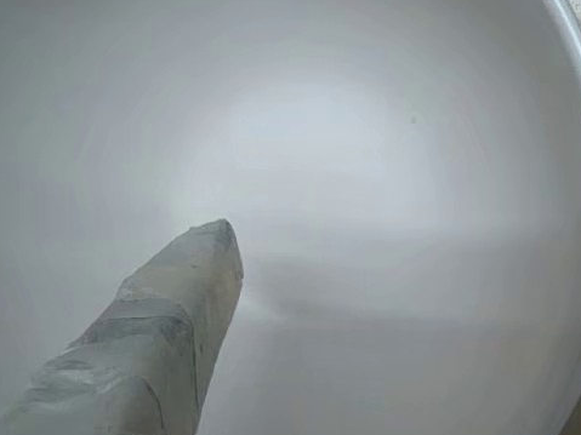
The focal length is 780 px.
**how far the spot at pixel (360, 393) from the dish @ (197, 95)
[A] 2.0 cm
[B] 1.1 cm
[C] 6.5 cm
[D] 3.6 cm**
C

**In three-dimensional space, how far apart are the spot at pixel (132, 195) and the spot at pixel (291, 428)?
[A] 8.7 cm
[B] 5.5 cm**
B

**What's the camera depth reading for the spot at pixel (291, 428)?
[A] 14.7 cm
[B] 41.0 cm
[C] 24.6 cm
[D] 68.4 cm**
A

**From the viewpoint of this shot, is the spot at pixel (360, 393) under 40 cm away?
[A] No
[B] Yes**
B

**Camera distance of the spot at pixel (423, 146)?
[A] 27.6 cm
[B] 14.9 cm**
B

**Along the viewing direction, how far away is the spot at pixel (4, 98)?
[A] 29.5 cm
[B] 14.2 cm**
B

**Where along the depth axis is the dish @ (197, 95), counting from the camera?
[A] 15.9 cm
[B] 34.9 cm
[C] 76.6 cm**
A

